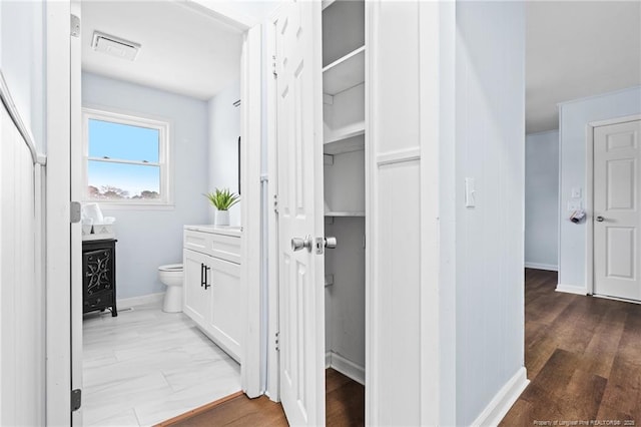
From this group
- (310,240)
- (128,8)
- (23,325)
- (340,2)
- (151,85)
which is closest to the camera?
(23,325)

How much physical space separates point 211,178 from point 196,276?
1603 mm

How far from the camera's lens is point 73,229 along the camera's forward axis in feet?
4.37

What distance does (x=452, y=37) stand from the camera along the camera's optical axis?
105cm

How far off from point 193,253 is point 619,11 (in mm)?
3793

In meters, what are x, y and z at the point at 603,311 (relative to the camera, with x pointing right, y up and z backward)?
(2.88, -0.99, -3.25)

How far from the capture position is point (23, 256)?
2.59 ft

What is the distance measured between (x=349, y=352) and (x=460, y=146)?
141 centimetres

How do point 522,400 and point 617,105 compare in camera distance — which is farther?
point 617,105

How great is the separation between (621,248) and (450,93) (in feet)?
13.5

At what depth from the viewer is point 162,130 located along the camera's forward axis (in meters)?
3.80

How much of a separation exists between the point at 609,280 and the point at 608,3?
121 inches

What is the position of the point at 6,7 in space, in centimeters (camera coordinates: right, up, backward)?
(-63, 41, -64)

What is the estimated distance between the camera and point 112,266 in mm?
3086

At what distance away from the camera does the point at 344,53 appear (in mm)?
1843

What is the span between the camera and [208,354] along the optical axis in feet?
7.54

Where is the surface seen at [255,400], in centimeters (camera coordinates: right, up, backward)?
(-35, -102, -173)

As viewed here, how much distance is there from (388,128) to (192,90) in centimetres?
330

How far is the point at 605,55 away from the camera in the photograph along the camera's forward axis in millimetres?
2934

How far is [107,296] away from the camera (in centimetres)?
304

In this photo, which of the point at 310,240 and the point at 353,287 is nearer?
the point at 310,240

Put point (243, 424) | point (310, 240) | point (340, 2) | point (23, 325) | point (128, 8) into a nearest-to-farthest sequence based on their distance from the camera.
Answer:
point (23, 325)
point (310, 240)
point (243, 424)
point (340, 2)
point (128, 8)

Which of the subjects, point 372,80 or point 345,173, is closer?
point 372,80
